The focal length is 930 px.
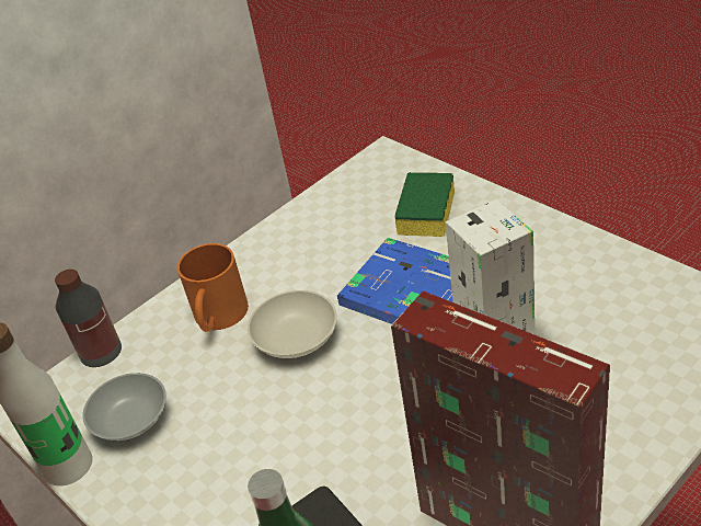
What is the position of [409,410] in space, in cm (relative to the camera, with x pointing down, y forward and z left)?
(14.1, 88.8, -5.6)

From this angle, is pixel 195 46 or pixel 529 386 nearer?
pixel 529 386

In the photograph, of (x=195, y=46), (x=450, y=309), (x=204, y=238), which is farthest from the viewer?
(x=204, y=238)

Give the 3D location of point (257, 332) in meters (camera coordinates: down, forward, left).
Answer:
(0.092, 1.227, 0.123)

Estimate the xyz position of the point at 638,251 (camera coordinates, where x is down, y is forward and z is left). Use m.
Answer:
(-0.016, 1.263, -0.392)

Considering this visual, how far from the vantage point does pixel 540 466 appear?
807 millimetres

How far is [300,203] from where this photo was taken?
4.768 ft

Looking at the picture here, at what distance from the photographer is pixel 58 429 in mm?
1050

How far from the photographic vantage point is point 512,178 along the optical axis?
9.637ft

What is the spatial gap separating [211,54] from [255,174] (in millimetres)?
282

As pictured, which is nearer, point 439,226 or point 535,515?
point 535,515

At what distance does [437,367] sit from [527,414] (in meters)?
0.089

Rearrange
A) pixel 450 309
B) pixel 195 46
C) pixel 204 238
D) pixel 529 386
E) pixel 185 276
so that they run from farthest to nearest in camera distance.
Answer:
pixel 204 238, pixel 195 46, pixel 185 276, pixel 450 309, pixel 529 386

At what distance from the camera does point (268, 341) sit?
122.5cm

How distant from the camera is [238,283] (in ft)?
4.091

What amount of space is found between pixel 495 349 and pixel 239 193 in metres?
1.123

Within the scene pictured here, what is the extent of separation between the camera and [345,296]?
1249mm

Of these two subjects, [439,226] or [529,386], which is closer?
[529,386]

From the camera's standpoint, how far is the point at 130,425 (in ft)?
3.779

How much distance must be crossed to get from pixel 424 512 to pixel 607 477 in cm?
20.2

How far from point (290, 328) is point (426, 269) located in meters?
0.202

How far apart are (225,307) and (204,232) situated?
1.918ft

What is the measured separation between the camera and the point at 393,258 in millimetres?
1294
